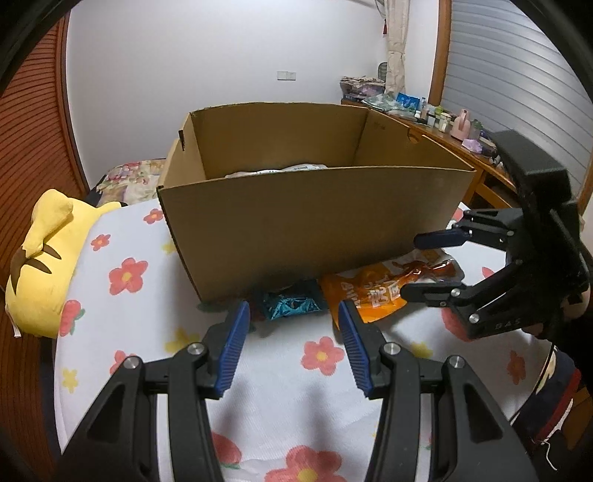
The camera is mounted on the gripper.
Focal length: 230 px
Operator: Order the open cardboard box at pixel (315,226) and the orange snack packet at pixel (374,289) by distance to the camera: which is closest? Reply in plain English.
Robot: The open cardboard box is nearer.
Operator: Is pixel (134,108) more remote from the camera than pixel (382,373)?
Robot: yes
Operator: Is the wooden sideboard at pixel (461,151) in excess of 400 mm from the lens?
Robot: yes
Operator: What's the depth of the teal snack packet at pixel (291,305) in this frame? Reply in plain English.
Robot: Maybe 177 mm.
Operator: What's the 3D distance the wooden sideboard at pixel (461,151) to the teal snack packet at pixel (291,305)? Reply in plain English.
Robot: About 1349 mm, straight-line.
